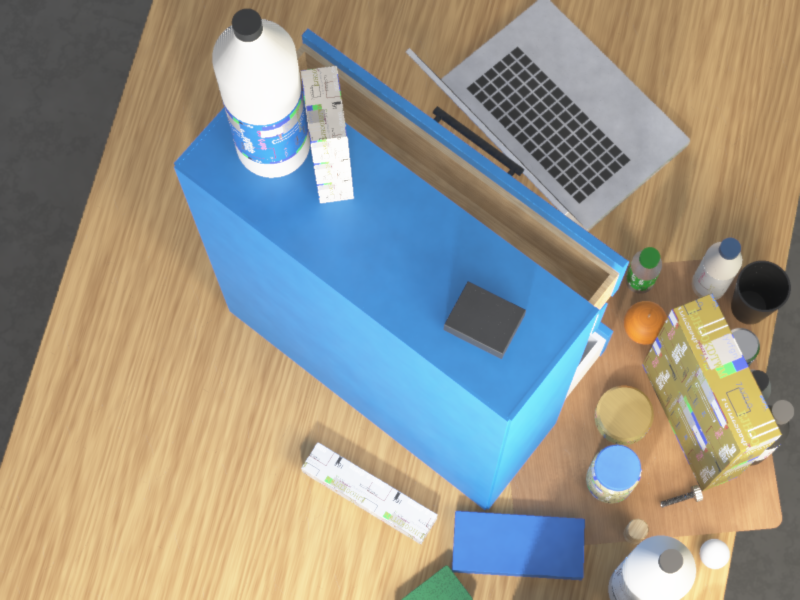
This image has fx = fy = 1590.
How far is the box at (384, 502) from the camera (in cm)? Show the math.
Physical span ≈ 20.7 cm
Edges: (309, 456), (429, 530)
Span in the image = √((429 - 309)² + (530 - 456)²) = 141 px
Depth = focal length × physical span / span in the image = 1590 × 20.7 / 141 = 233.4 cm
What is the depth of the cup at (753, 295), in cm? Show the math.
Physical span ≈ 10.3 cm
Edges: (734, 316), (781, 268)
Span in the image = √((781 - 734)² + (316 - 268)²) = 67 px
Depth = focal length × physical span / span in the image = 1590 × 10.3 / 67 = 244.4 cm
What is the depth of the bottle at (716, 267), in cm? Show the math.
Physical span ≈ 5.2 cm
Edges: (702, 259), (733, 277)
Span in the image = √((733 - 702)² + (277 - 259)²) = 36 px
Depth = focal length × physical span / span in the image = 1590 × 5.2 / 36 = 229.7 cm
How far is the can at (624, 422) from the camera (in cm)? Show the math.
Physical span ≈ 8.7 cm
Edges: (624, 386), (624, 444)
Span in the image = 444 - 386 = 58 px
Depth = focal length × physical span / span in the image = 1590 × 8.7 / 58 = 238.5 cm
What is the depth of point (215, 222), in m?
1.976
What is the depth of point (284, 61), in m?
1.645
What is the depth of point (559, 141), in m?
2.509
